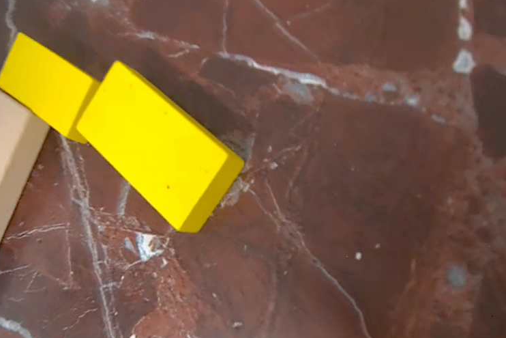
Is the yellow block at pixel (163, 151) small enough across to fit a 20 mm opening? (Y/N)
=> N
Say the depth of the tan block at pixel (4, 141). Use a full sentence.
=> Along the camera's viewing axis, the tan block at pixel (4, 141) is 195 mm out.
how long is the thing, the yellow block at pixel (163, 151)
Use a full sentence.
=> Judging from the image, the yellow block at pixel (163, 151) is about 62 mm long.
